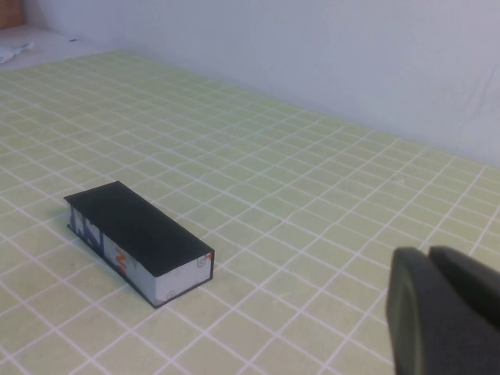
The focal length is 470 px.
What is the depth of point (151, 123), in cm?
79.3
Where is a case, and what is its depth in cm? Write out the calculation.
Position in the image: (139, 238)
Edges: (111, 266), (162, 212)
Size in the image = sqrt((162 - 111)^2 + (266 - 212)^2) = 74 px
Actual size: about 7.3 cm
Distance = focal length * actual size / size in the image = 470 * 7.3 / 74 = 46.4 cm
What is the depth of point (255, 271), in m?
0.49
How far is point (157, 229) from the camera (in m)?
0.47
